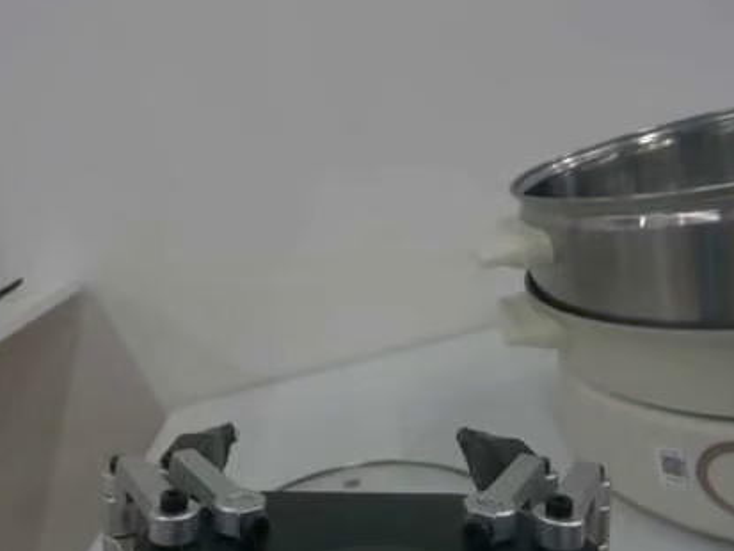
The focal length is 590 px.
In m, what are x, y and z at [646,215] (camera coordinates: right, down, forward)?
(0.147, -0.031, 0.320)

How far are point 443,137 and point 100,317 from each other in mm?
499

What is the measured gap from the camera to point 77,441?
799mm

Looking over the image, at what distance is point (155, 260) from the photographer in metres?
0.737

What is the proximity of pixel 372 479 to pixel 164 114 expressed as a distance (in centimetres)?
48.3

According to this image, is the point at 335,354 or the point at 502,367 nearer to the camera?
the point at 502,367

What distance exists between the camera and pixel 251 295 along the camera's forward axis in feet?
2.465

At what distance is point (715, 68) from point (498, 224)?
0.438 meters

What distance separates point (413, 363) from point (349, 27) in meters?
0.400

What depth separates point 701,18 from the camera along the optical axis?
0.680m

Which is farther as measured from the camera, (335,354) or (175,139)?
(335,354)

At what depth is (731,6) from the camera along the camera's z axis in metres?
0.677

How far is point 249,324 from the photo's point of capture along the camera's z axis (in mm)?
761

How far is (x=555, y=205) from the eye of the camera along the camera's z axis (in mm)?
368

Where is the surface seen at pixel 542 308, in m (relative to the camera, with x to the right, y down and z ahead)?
(0.121, 0.023, 0.414)

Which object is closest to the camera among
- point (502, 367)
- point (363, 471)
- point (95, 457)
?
point (363, 471)

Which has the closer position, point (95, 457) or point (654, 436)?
point (654, 436)

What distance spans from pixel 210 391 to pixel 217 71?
0.413 m

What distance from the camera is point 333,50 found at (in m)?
0.680

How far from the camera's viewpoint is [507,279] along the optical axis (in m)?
0.755

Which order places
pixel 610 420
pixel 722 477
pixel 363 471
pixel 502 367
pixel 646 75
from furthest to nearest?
1. pixel 646 75
2. pixel 502 367
3. pixel 363 471
4. pixel 610 420
5. pixel 722 477

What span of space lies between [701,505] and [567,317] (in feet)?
0.446

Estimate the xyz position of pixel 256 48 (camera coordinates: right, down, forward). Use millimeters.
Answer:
(-129, -262, 677)
